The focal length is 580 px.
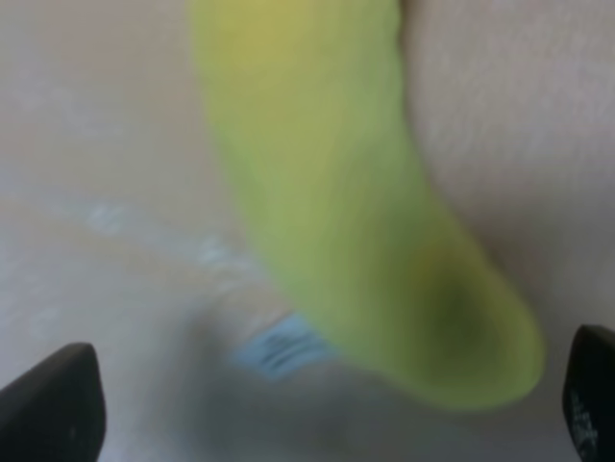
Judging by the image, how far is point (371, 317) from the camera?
18.8 cm

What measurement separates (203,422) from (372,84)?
12.5 centimetres

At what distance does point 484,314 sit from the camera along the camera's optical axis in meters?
0.192

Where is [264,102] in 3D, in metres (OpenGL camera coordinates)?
(-0.012, 0.036, -0.168)

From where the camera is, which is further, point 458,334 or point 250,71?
point 458,334

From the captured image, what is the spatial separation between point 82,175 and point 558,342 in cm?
16.5

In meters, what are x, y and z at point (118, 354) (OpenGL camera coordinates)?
(-0.061, -0.041, -0.191)

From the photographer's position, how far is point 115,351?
0.627ft

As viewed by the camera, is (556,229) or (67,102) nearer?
(67,102)

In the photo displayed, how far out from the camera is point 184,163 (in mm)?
175

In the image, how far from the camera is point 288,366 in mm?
197

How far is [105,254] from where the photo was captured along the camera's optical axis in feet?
0.595

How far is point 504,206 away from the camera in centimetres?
18.7

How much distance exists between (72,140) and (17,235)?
34mm

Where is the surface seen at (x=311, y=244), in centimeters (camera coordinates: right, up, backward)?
(0.2, -0.5, -18.1)

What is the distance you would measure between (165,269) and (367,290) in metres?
0.064

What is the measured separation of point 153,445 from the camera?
0.662 feet

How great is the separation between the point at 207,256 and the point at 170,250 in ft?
0.037

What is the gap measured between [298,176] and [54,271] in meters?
0.081

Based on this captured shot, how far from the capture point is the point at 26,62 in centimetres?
16.4
